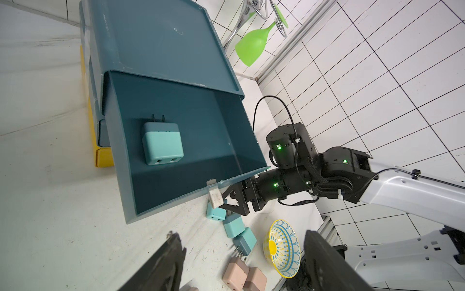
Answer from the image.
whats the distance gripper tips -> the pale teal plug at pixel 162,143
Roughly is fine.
14 centimetres.
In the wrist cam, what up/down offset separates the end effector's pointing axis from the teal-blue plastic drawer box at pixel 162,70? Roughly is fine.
Around 8 centimetres up, I think.
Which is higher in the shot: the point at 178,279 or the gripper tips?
In the shot, the gripper tips appear higher than the point at 178,279.
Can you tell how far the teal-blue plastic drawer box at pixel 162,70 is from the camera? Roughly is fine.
Maybe 18 centimetres.
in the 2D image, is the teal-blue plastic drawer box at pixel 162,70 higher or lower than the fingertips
In the 2D image, the teal-blue plastic drawer box at pixel 162,70 appears higher than the fingertips.
